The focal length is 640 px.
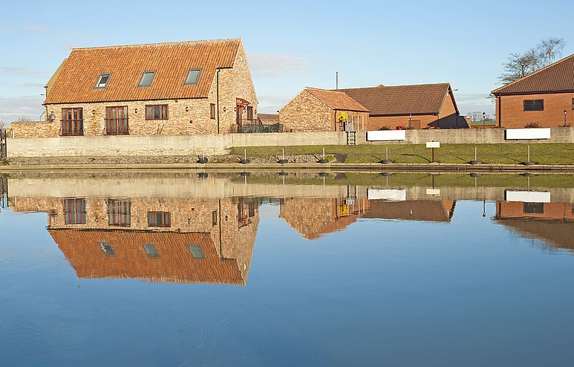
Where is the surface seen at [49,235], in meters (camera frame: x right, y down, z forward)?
(-6.18, 1.34, 16.53)

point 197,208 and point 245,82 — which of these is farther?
point 245,82

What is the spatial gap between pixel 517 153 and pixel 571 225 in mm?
26683

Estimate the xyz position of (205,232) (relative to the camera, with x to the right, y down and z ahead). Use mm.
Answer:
(-2049, 1239, 15935)

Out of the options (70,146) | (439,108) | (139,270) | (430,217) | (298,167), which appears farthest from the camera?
(439,108)

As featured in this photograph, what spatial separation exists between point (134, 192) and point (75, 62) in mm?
34688

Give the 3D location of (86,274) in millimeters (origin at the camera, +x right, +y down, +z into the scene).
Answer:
(-3744, 1699, 11868)

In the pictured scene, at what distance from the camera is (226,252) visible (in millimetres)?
13488

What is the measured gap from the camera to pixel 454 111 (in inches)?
2749

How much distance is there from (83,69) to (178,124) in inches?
469

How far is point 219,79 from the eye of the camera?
52844 mm

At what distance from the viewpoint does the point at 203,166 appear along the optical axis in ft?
148

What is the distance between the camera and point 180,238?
1523 cm

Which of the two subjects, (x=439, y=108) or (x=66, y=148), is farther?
(x=439, y=108)

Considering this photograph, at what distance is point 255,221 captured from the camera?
1828 cm

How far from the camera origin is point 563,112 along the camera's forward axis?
5008 centimetres

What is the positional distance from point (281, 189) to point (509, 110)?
30.9 m

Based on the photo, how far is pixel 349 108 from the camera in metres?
56.8

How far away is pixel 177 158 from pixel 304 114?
475 inches

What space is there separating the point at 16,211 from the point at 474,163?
89.9 ft

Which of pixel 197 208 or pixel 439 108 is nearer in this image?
pixel 197 208

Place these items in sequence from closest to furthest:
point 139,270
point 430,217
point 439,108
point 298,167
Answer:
1. point 139,270
2. point 430,217
3. point 298,167
4. point 439,108

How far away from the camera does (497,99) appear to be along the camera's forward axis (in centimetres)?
5234
